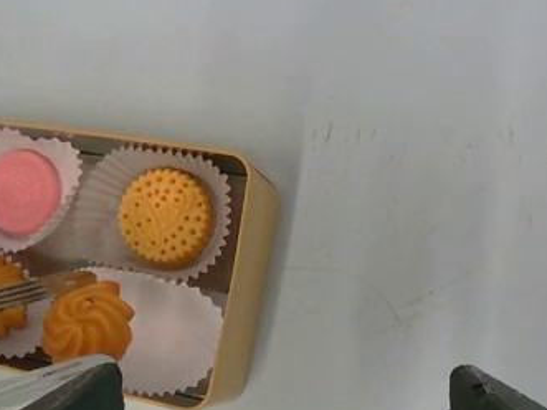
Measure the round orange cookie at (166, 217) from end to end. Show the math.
Physical span ≈ 4.8 cm
Opposite edges: (166, 167), (166, 266)
Span in pixels = 266 - 167 = 99 px
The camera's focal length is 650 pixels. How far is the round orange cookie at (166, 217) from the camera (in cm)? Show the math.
Distance = focal length · physical span / span in pixels = 650 · 4.8 / 99 = 31.5 cm
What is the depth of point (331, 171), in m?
0.315
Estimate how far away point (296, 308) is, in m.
0.315
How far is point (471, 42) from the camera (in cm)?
30.3
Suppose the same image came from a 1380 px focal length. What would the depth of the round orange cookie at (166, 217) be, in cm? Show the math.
Distance = focal length · physical span / span in pixels = 1380 · 4.8 / 99 = 66.9 cm
